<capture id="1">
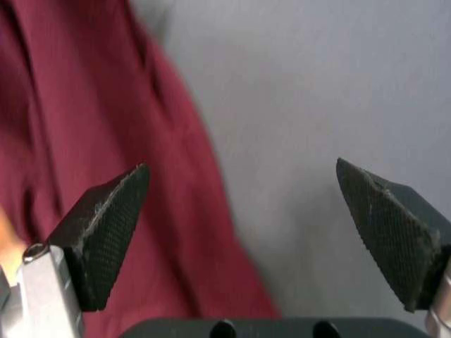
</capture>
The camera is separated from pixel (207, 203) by 0.187 meters.
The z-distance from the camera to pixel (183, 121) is 0.193 meters.
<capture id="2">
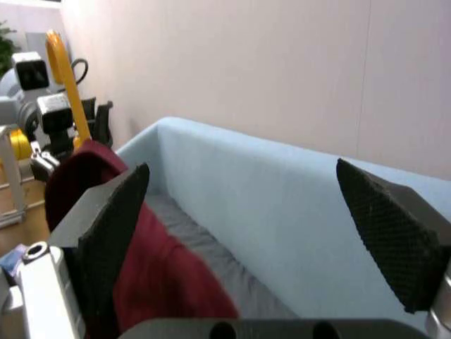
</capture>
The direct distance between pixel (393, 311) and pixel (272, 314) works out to 0.335 meters.
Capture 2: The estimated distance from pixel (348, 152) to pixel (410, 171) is 0.150 meters.
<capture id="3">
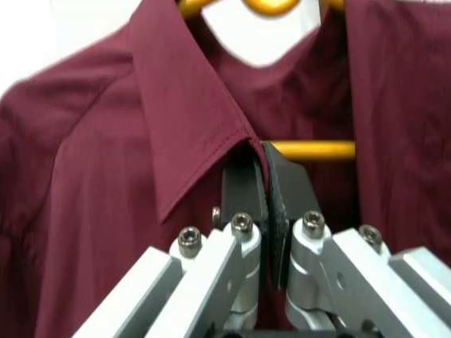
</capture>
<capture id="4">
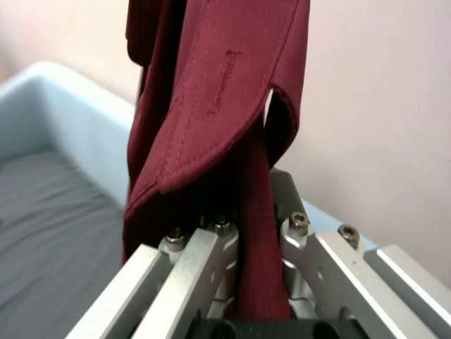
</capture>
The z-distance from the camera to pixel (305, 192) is 0.712 meters.
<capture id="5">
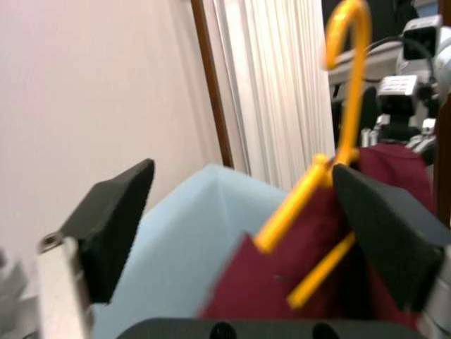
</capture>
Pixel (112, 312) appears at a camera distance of 0.524 meters.
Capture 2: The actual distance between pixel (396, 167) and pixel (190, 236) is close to 0.831 meters.
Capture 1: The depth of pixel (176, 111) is 0.194 meters.
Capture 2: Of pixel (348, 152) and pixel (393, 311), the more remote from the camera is pixel (348, 152).
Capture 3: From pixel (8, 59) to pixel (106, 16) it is 0.193 meters.
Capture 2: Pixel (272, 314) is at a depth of 0.733 meters.
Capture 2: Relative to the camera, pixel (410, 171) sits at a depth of 0.557 meters.
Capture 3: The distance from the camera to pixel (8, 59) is 0.502 meters.
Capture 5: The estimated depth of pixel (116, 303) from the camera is 0.532 meters.
